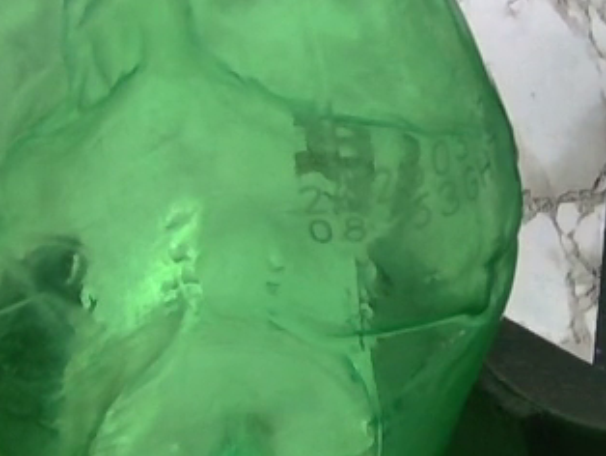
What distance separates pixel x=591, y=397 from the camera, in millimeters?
76 mm

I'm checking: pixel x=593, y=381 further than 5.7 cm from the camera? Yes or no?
yes

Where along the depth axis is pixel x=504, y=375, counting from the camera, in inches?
3.3 in

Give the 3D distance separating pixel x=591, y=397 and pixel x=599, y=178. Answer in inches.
11.8 in

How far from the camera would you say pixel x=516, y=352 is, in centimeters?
9.3 cm

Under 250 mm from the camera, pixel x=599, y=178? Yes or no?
no

